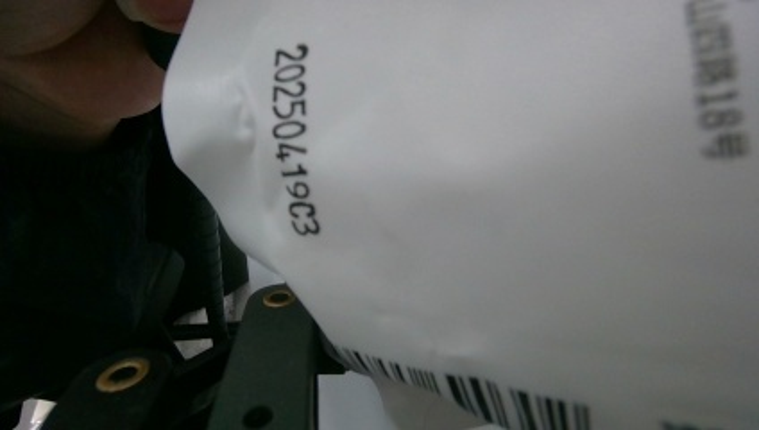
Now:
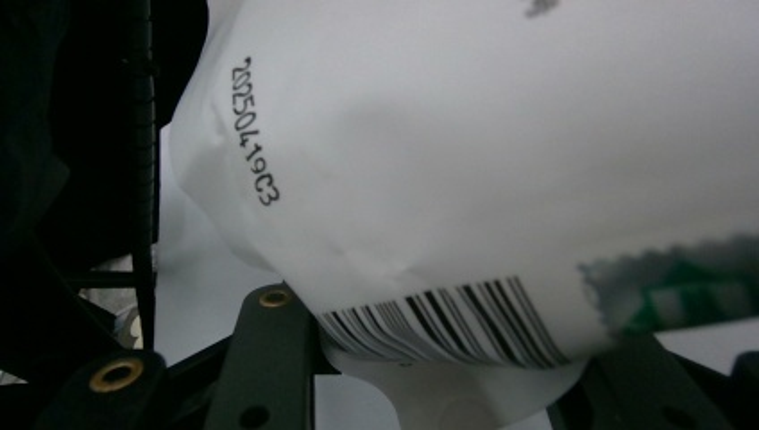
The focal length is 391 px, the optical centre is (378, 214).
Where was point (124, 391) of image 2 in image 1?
on the gripper
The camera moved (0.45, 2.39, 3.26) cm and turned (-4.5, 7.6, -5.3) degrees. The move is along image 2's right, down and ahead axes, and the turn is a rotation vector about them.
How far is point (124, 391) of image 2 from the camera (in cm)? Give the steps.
Match in image 1: it moves with the camera, so can't triangulate
Depth ≈ 5.9 cm
